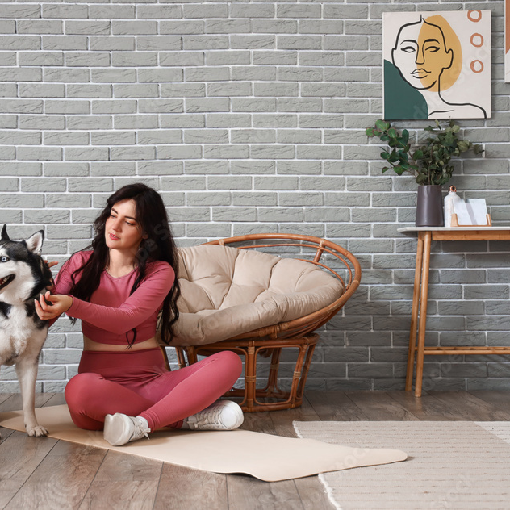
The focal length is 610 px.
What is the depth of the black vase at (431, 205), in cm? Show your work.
Opposite edges: (429, 184), (429, 226)
True span: about 20.3 cm
Span in pixels = 226 - 184 = 42 px
Depth = focal length * true span / span in pixels = 610 * 20.3 / 42 = 294.8 cm
